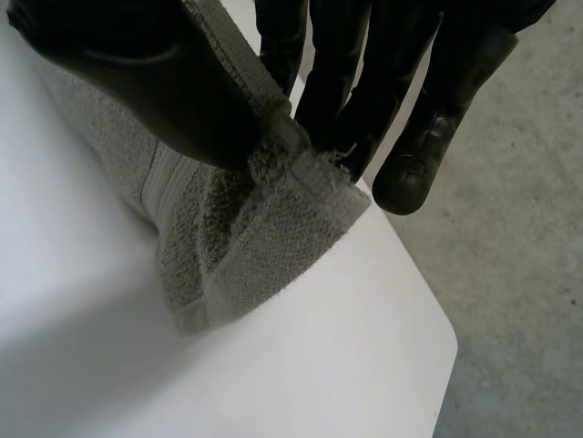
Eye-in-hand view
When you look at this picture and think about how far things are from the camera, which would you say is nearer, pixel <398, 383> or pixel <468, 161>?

Pixel <398, 383>

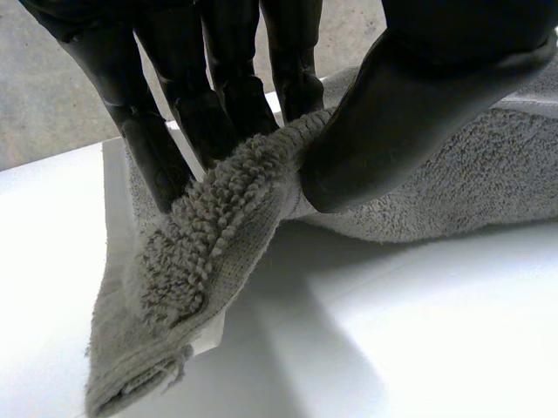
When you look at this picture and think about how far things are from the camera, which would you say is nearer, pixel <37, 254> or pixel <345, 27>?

Pixel <37, 254>

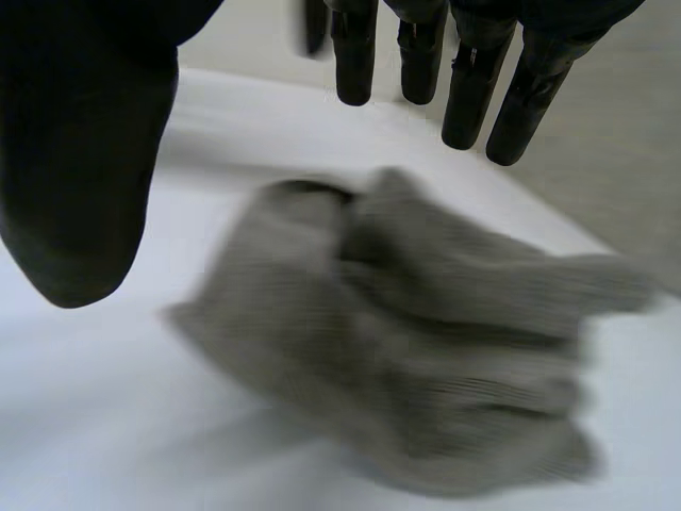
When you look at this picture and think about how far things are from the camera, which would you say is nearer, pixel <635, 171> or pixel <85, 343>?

Pixel <85, 343>

